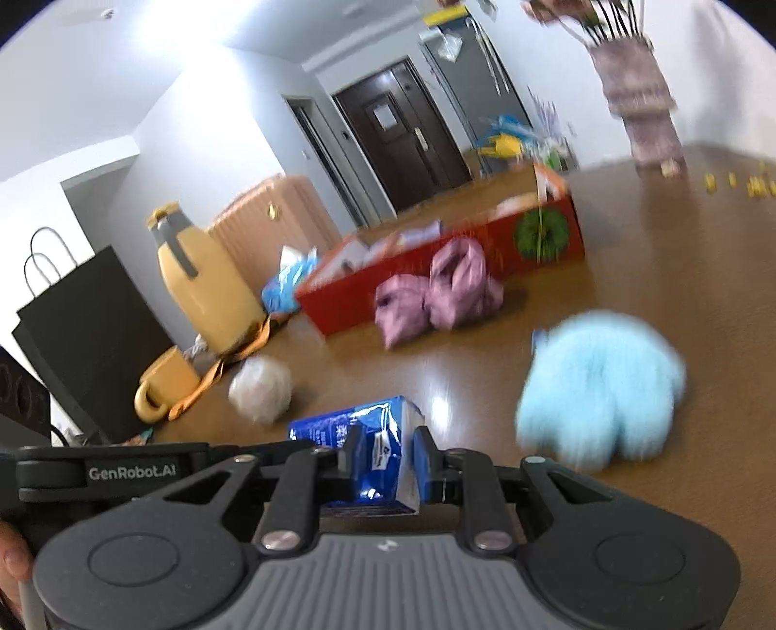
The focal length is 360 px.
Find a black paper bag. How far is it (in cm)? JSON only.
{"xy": [82, 330], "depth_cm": 45.4}
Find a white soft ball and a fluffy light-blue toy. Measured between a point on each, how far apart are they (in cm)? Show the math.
White soft ball: pixel (262, 393), depth ≈ 31.0 cm
Fluffy light-blue toy: pixel (602, 387), depth ≈ 14.8 cm
Difference across the image ≈ 21.6 cm
Depth difference = 31.0 - 14.8 = 16.2 cm
Distance = √(difference across the image² + depth difference²) = √(21.6² + 16.2²) = 27.0 cm
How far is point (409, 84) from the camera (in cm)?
366.0
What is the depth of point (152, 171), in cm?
269.7
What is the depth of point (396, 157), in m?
4.288
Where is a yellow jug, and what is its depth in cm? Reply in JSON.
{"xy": [203, 281], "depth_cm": 58.6}
